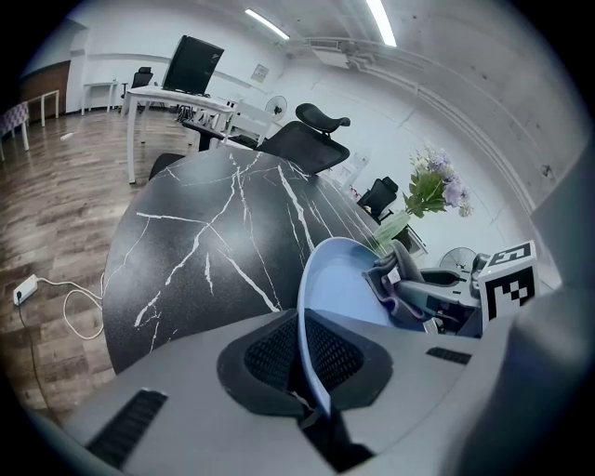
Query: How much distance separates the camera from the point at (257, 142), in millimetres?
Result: around 1306mm
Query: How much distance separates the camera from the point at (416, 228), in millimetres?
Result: around 2101mm
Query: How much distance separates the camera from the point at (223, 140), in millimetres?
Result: around 1060mm
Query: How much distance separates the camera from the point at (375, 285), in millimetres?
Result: around 192mm
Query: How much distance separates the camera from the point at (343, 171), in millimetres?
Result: around 2599mm
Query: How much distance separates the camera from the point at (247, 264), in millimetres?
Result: around 128mm
